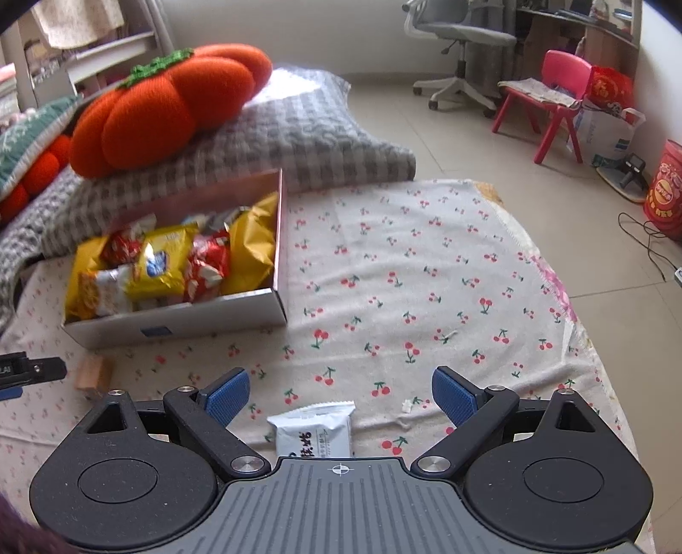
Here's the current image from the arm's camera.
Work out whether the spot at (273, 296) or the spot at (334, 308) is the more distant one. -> spot at (334, 308)
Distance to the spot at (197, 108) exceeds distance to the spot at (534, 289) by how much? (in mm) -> 55
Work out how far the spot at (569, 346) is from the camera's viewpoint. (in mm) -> 219
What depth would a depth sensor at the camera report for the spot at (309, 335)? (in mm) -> 252
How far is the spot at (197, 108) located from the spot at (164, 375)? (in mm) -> 314
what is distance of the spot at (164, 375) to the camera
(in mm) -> 235
